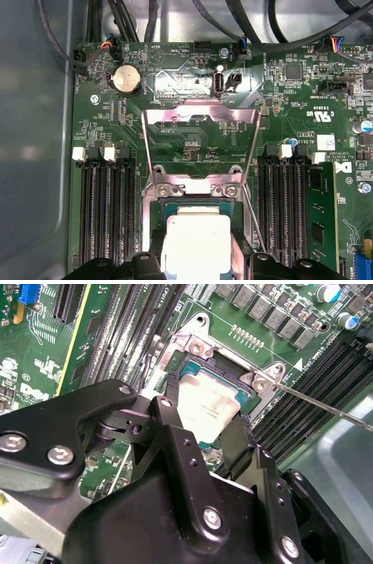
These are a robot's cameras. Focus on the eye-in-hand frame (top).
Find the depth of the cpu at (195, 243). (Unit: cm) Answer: Approximately 15.0 centimeters
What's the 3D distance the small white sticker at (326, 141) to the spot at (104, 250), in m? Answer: Approximately 0.176 meters
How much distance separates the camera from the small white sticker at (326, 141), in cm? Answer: Approximately 16.7 centimeters
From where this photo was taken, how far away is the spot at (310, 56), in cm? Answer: Approximately 17.2 centimeters
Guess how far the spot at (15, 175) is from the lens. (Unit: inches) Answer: Approximately 4.6 inches
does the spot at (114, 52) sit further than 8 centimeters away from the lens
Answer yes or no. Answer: Yes
